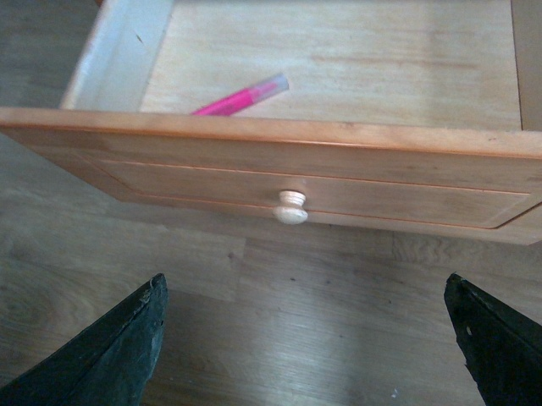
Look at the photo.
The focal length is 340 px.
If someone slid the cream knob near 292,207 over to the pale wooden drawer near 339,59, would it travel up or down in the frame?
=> Up.
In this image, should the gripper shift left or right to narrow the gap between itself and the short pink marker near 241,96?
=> Left.
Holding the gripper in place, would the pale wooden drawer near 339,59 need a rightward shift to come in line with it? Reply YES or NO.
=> NO.
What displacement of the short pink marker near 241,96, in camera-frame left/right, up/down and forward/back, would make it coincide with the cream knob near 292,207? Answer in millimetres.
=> Right: 41 mm / down: 99 mm / back: 73 mm.
